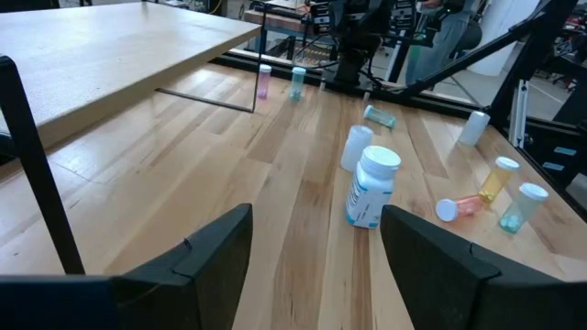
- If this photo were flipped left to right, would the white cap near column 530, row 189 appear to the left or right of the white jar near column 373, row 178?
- left
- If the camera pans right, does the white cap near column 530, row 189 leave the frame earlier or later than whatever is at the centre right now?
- later
